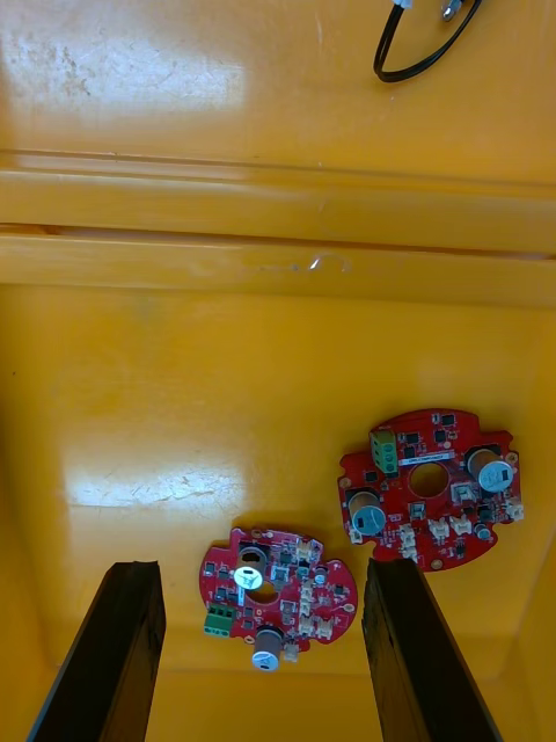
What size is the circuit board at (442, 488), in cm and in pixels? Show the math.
Real size ≈ 9.1 cm
Endpoints: (339, 498), (519, 481)
Size in the image = √((519 − 339)² + (498 − 481)²) = 181 px
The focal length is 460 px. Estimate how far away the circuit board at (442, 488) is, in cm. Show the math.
Depth = focal length × real size / size in the image = 460 × 9.1 / 181 = 23.1 cm
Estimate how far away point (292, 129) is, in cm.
17.7
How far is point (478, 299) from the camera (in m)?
0.137
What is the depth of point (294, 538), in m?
0.241
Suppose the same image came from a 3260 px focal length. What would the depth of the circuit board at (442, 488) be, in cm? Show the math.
Depth = focal length × real size / size in the image = 3260 × 9.1 / 181 = 163.9 cm
